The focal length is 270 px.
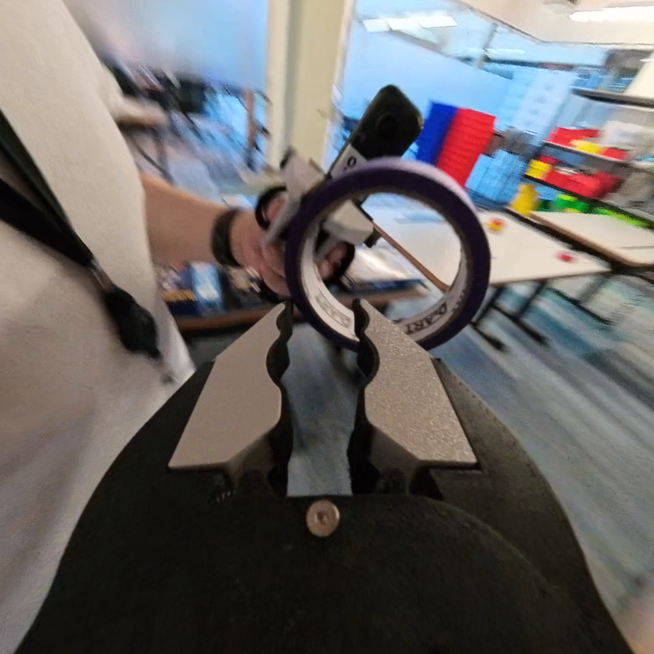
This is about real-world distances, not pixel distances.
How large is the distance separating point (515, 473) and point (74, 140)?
29.8 centimetres

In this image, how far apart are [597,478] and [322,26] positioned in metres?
4.860

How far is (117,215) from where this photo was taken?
0.221 metres

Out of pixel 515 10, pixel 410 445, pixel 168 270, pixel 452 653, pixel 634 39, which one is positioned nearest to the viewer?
pixel 452 653

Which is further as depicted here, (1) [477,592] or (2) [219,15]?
(2) [219,15]

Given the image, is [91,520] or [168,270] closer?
[91,520]

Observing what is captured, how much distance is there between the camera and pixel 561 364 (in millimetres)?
2052

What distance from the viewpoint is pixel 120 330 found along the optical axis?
20.8 cm

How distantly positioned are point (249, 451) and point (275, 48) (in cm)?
478.4

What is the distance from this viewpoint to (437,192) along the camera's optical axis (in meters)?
0.103

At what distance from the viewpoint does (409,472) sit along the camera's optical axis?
64mm

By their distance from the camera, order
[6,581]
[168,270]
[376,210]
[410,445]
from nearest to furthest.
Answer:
[410,445] → [6,581] → [168,270] → [376,210]

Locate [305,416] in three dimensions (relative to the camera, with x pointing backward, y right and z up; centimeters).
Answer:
(-137.7, -11.0, -45.1)

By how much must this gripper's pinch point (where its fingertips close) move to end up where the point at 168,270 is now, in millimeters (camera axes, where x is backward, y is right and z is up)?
(-634, -452, 149)

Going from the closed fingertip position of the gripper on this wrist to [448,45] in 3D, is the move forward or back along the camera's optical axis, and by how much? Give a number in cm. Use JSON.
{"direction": "forward", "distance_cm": 431.4}

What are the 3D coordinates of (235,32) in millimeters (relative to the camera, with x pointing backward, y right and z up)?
(-3377, -1121, 3624)

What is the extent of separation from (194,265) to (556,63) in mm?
7078

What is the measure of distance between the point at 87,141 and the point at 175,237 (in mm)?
133

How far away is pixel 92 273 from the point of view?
190mm

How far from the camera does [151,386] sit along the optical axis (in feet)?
0.811

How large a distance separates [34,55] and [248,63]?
4.850 meters

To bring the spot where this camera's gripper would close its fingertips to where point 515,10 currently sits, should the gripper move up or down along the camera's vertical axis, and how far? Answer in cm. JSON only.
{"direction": "up", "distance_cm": 500.5}

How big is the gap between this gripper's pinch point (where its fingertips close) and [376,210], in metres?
1.609

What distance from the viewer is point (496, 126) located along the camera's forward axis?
497.7 centimetres

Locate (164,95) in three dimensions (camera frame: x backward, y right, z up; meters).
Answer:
(-3.747, -2.217, 3.166)

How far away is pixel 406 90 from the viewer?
452.5 cm

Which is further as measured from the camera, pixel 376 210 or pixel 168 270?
pixel 376 210
